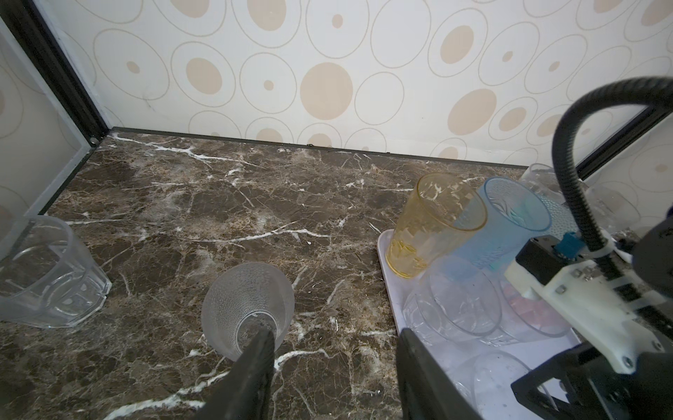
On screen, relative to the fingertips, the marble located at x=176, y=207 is higher.
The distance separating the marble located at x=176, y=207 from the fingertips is 36.5 cm.
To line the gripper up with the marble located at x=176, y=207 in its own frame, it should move 23.8 cm left and 7.2 cm down.
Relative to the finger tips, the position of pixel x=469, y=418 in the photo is lower.
